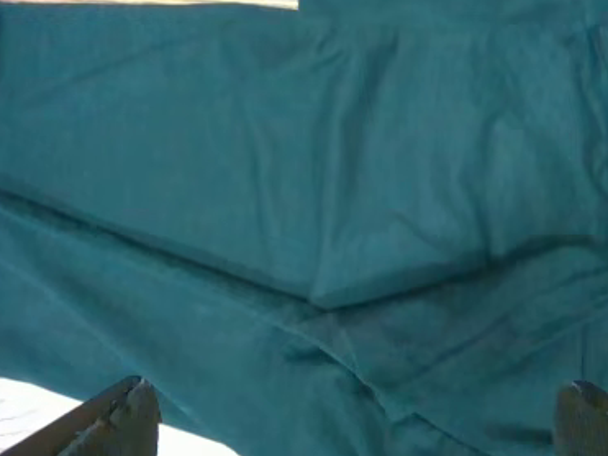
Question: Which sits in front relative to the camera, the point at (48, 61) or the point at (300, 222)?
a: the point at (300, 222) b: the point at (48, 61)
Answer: a

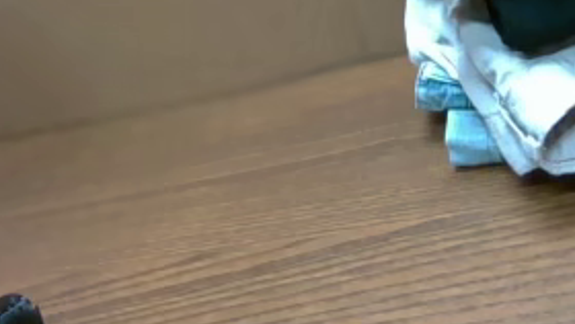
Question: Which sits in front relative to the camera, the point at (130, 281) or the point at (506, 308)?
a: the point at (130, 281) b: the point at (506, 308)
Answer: b

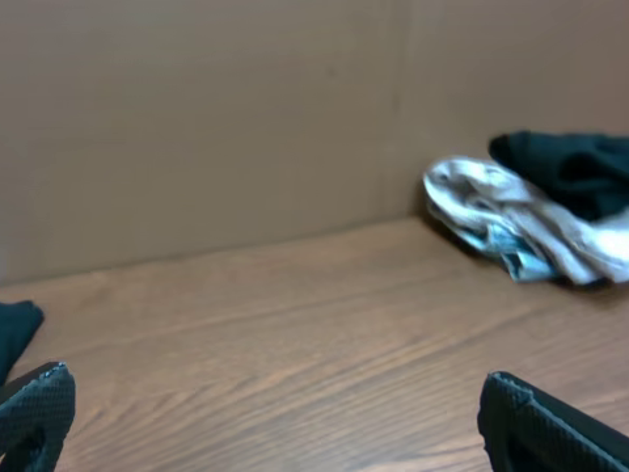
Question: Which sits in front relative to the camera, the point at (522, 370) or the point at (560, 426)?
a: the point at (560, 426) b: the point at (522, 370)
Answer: a

